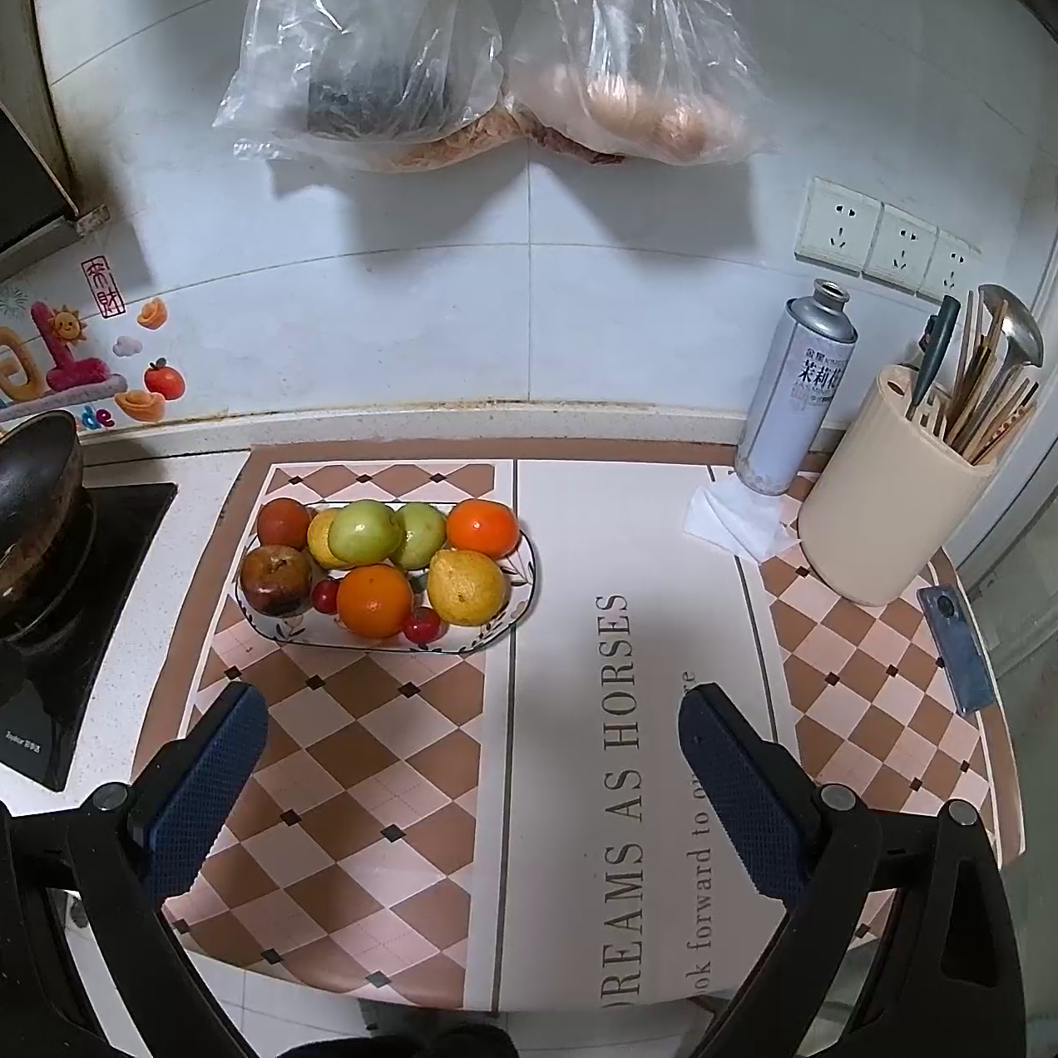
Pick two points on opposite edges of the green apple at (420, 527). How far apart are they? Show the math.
Physical size: about 5.9 cm
Edges: (416, 569), (423, 502)
Apparent size = sqrt((423 - 416)^2 + (569 - 502)^2) = 67 px
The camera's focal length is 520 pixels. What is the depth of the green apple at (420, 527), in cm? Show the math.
Distance from the camera = focal length * physical size / apparent size = 520 * 5.9 / 67 = 45.8 cm
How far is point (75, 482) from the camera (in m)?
0.418
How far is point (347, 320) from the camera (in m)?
0.481
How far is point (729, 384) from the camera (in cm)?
51.0
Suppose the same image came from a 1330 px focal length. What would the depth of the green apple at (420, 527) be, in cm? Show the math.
Distance from the camera = focal length * physical size / apparent size = 1330 * 5.9 / 67 = 117.1 cm
